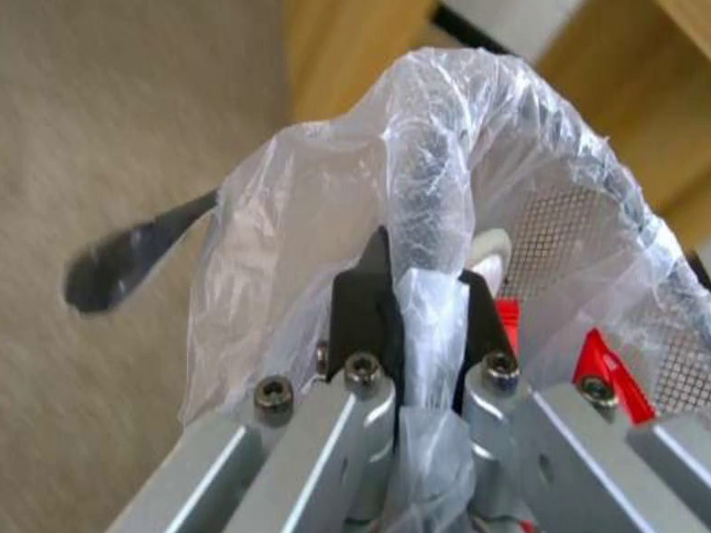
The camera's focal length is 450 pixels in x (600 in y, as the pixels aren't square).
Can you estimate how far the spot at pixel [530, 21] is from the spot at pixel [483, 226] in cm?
120.2 cm
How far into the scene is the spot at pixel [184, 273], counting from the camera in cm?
48.5 cm
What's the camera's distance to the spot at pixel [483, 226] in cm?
19.7 cm
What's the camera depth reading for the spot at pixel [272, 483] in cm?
7.0 cm
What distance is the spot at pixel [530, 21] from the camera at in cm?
120.5 cm
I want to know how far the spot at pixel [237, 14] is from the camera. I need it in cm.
73.1 cm
